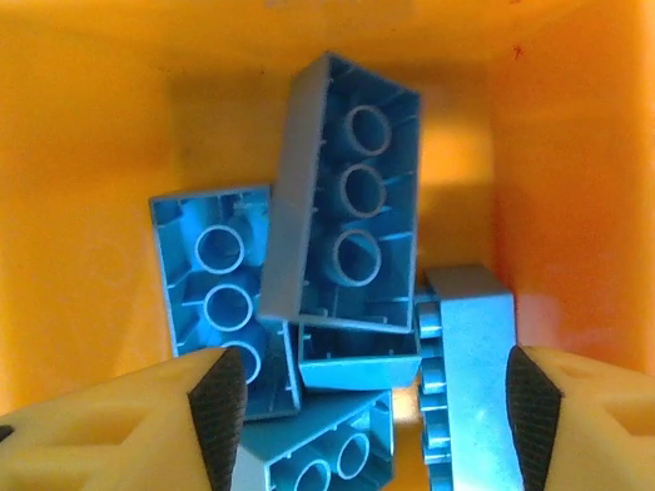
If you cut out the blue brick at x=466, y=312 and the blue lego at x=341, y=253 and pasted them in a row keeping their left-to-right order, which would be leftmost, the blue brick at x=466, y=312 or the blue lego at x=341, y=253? The blue lego.
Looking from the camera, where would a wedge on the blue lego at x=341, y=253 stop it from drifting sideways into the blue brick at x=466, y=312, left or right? Right.
